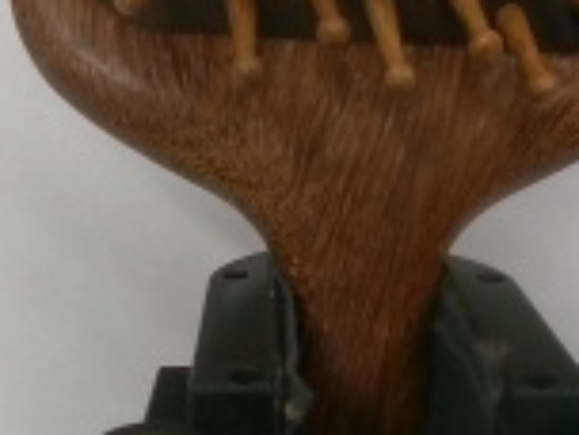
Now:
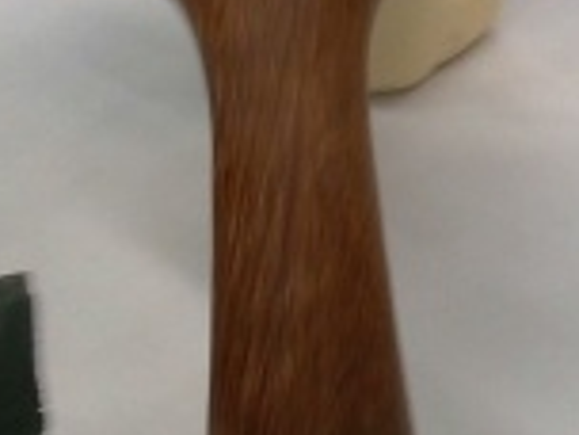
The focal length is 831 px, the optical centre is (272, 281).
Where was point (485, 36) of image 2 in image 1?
out of view
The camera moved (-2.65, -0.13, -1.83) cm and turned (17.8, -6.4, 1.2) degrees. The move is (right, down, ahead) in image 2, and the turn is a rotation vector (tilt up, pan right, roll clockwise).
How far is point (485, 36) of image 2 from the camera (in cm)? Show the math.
In image 1: out of view, so can't triangulate
Depth by eye ≈ 33.0 cm
